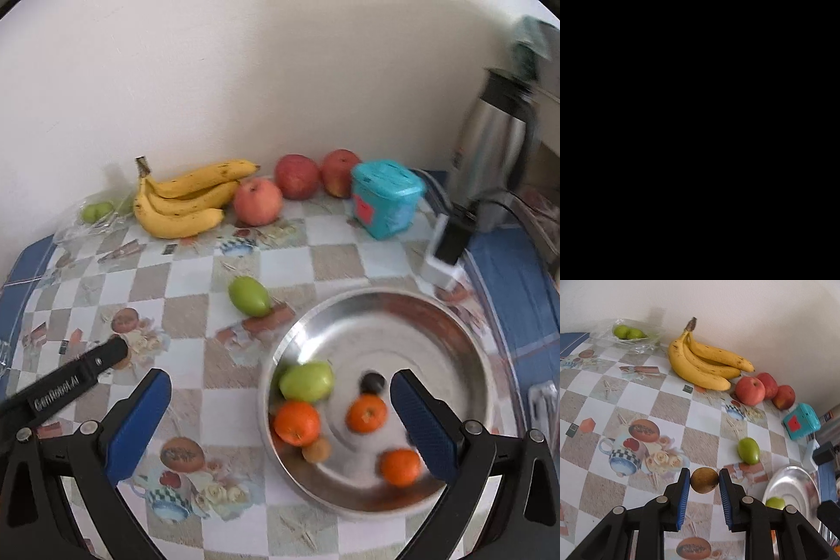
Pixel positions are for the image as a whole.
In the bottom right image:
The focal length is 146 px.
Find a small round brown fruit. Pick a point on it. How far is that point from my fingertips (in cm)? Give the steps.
Where the fingertips would meet: at (702, 471), depth ≈ 13.1 cm
Small round brown fruit: at (704, 480), depth ≈ 11.9 cm
Ahead = object depth − fingertip depth = 11.9 − 13.1 = -1.2 cm
Right of the fingertips ≈ 0.2 cm
Down from the fingertips ≈ 0.5 cm
Distance = √(ahead² + right² + down²) = √((-1.2)² + 0.2² + 0.5²) = 1.3 cm
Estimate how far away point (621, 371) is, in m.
0.263
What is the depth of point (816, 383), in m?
0.401
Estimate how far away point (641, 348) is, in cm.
25.5
